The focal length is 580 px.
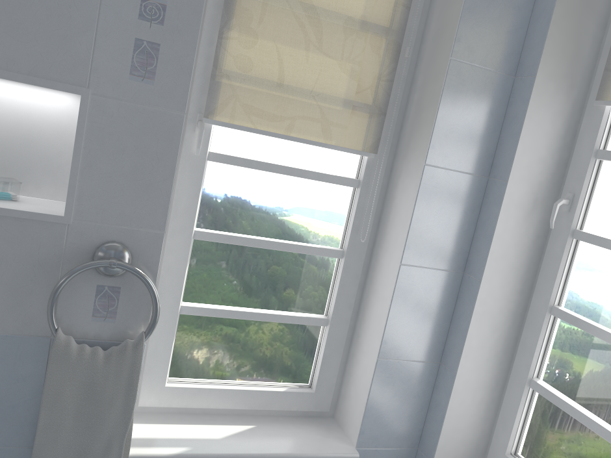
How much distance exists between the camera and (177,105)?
1551 millimetres

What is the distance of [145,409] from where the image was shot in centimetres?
193

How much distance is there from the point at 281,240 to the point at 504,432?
39.5 inches

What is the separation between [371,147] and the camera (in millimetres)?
1947

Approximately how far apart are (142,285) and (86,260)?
167 millimetres

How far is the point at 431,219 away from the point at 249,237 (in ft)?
1.97

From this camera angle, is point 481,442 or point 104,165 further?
point 481,442

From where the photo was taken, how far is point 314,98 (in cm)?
185

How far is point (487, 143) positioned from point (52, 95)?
1337mm

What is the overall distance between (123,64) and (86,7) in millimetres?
156

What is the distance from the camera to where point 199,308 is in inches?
75.0

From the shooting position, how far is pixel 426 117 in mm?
1861

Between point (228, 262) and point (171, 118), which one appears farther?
point (228, 262)

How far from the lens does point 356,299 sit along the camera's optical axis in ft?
6.90

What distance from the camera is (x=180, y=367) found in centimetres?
193

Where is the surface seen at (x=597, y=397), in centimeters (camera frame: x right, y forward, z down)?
(84, 166, 49)

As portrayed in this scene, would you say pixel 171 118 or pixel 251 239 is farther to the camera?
pixel 251 239

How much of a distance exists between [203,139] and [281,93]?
0.93 ft

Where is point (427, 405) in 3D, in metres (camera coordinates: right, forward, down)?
(0.43, 2.05, 0.63)

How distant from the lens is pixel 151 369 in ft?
6.19

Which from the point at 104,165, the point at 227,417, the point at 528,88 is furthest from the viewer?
the point at 227,417

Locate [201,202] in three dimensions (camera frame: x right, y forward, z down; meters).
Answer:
(-0.33, 1.84, -0.08)

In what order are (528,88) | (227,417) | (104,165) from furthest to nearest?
(227,417)
(528,88)
(104,165)
